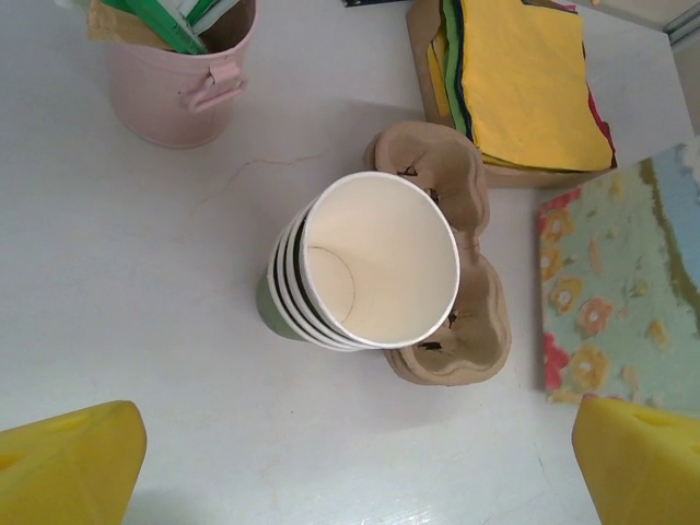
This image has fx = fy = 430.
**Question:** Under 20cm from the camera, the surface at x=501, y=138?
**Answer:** No

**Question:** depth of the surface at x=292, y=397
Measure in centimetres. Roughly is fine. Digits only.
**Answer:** 33

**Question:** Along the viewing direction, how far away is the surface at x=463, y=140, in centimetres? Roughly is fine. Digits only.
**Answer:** 37

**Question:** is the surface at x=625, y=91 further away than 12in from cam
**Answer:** Yes

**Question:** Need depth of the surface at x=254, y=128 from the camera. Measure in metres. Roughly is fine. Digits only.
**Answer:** 0.37

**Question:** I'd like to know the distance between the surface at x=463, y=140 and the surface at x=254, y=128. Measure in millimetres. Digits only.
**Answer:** 181

